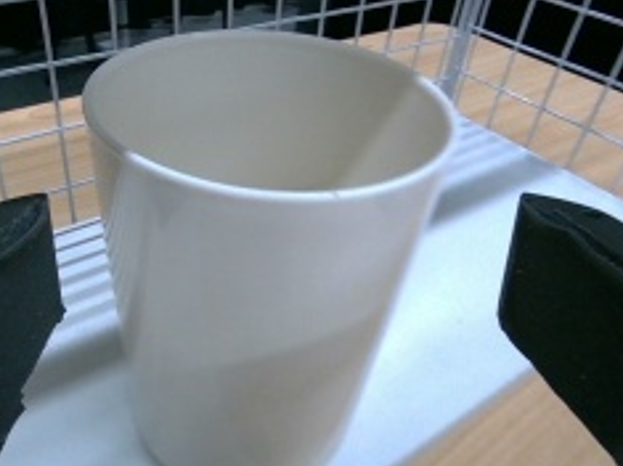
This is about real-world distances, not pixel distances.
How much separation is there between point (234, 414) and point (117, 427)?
59mm

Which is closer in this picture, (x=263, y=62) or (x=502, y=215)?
(x=263, y=62)

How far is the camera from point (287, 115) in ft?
0.484

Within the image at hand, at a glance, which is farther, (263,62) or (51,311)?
(263,62)

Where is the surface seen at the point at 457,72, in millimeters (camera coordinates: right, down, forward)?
(86, -96, 358)

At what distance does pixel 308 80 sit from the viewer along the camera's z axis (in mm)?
142

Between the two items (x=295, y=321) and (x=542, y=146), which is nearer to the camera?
(x=295, y=321)

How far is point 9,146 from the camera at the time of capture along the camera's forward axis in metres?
0.295

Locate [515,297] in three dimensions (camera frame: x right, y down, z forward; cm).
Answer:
(3.4, 1.1, 10.2)

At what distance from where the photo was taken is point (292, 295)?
0.102m

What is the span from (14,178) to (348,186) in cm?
20.0

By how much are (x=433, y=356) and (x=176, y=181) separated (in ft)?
0.460

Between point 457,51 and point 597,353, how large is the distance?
0.973 ft

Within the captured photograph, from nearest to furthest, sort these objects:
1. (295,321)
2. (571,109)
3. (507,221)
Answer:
(295,321), (507,221), (571,109)

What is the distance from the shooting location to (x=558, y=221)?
0.094 metres

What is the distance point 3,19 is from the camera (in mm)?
1666

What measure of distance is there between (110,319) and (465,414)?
0.402 feet

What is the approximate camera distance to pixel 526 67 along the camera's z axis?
1.576ft

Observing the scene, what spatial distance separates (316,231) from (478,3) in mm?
284

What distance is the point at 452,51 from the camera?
354mm

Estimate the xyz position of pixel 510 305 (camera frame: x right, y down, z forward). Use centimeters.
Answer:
(3.4, 1.3, 10.3)

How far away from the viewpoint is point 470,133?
1.132 feet

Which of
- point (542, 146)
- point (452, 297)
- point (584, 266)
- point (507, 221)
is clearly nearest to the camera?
point (584, 266)
